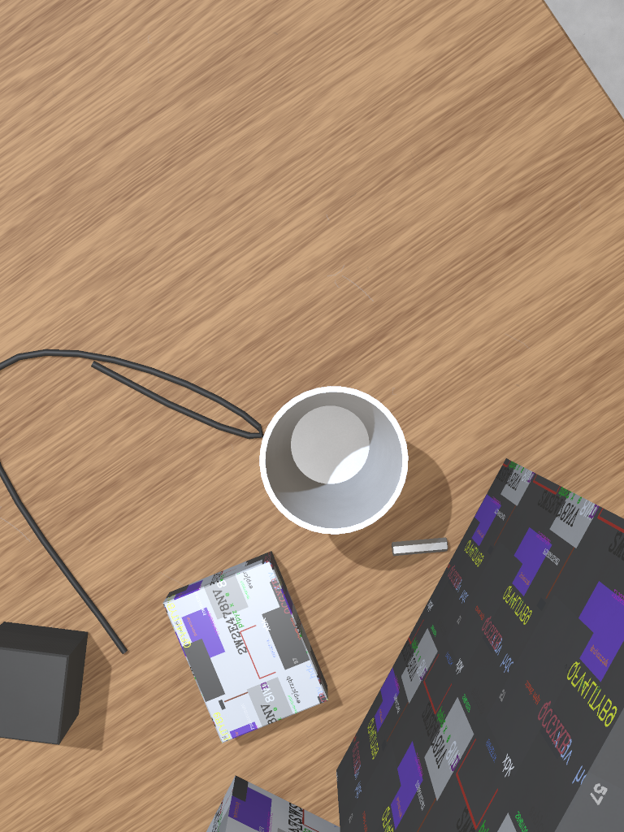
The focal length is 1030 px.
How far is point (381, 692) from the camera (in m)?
0.626
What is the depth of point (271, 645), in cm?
60.3
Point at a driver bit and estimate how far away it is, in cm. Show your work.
Position in the image: (419, 546)
Endpoints: (391, 549), (447, 544)
Span in pixels = √((447 − 391)² + (549 − 544)²) = 56 px
Real span ≈ 3.3 cm
Distance from the camera = focal length × real span / span in pixels = 1030 × 3.3 / 56 = 60.7 cm
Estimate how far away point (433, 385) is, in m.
0.624
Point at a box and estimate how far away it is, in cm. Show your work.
Position in the image: (246, 647)
Endpoints: (215, 573), (276, 721)
Span in pixels = √((276 − 215)² + (721 − 573)²) = 160 px
Real span ≈ 9.3 cm
Distance from the camera = focal length × real span / span in pixels = 1030 × 9.3 / 160 = 59.9 cm
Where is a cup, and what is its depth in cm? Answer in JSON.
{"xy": [333, 460], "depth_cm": 62.2}
